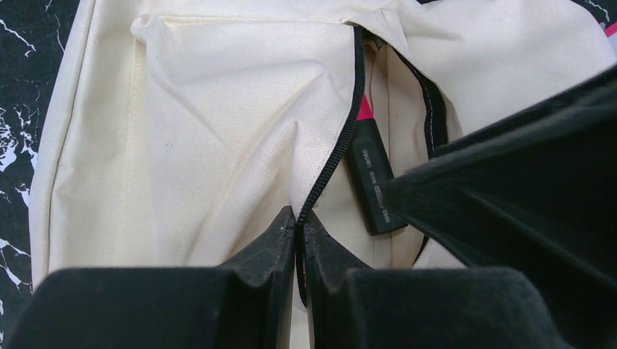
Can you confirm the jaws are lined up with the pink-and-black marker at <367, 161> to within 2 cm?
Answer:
no
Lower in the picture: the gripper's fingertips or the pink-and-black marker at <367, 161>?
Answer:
the gripper's fingertips
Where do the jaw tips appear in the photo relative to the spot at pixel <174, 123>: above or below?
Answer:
below
